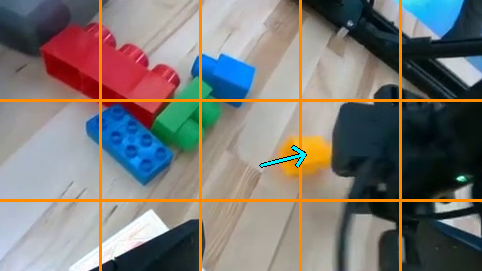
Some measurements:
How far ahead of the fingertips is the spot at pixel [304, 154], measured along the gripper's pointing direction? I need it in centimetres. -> 22.0
